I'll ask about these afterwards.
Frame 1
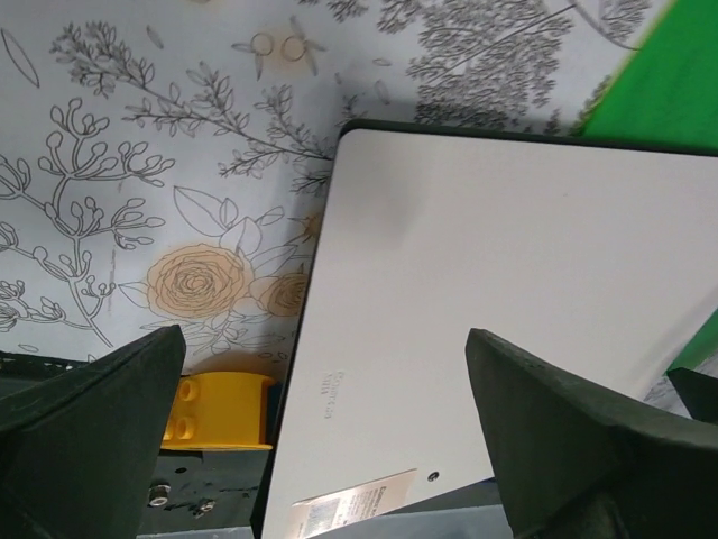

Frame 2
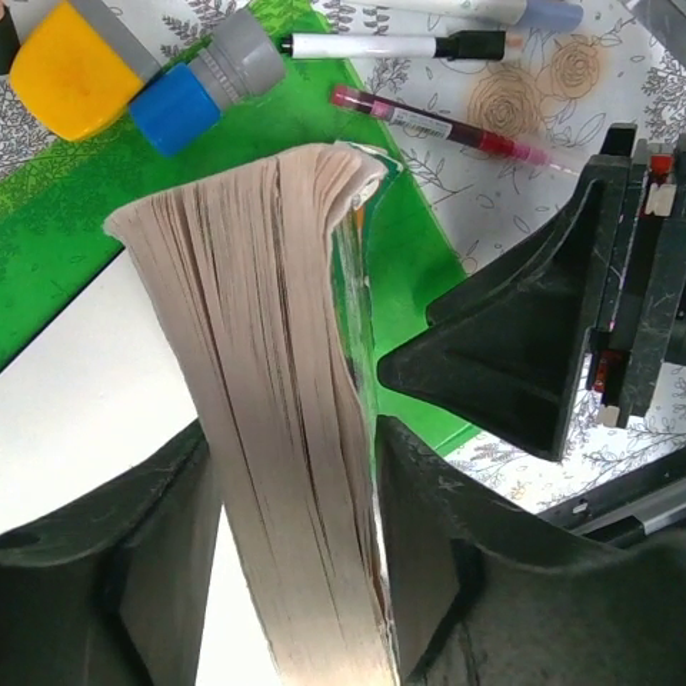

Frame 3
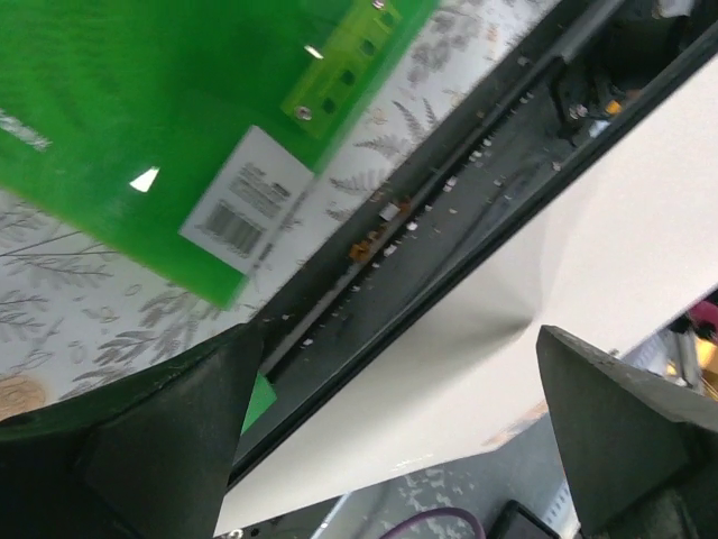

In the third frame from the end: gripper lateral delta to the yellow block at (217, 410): 0.047m left.
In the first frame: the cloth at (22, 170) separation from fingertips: 0.099m.
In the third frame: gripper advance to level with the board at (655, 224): 0.012m.
